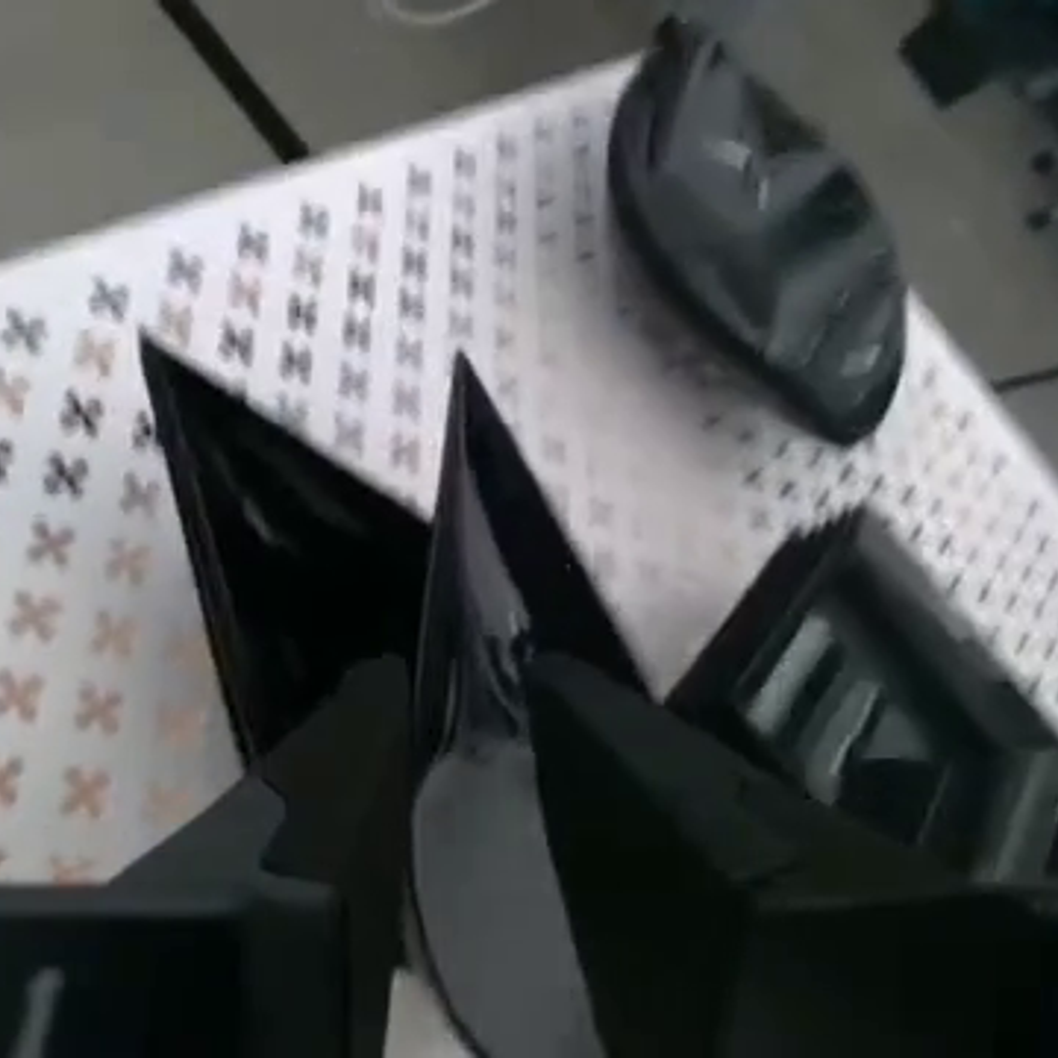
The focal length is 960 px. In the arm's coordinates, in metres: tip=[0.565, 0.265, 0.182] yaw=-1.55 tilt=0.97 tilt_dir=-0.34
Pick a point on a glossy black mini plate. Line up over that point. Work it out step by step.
Glossy black mini plate: at (477, 636)
Going straight down, the gripper lands at: (478, 705)
Gap right in the image ≈ -0.001 m
Gap up in the image ≈ 0.008 m
Image right, in the arm's axes = (cos(yaw), sin(yaw)) = (cos(-1.55), sin(-1.55)) = (0.021, -1.000)
Image up, in the arm's axes = (-sin(yaw), cos(yaw)) = (1.000, 0.021)
Move = gap right · image right + gap up · image up = -0.001 · (0.021, -1.000) + 0.008 · (1.000, 0.021) = (0.008, 0.001) m
Goal = tip + move = (0.565, 0.265) + (0.008, 0.001) = (0.573, 0.266) m
Distance to move = √(0.008² + 0.001²) = 0.008 m
Lined up before moving (within 0.02 m)? 0.008 < 0.02, so yes
